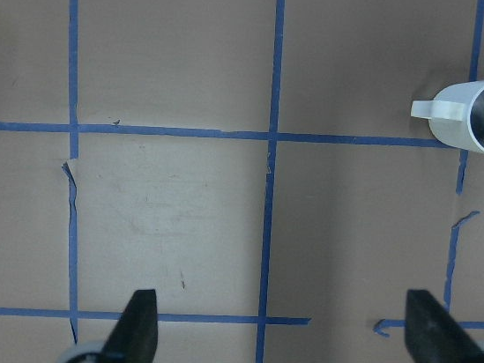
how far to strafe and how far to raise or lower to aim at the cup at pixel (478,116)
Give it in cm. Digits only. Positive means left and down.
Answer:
(-26.9, -6.3)
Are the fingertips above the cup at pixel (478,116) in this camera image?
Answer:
No.
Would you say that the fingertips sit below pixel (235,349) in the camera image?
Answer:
No.
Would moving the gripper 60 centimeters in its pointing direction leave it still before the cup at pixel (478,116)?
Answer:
No.
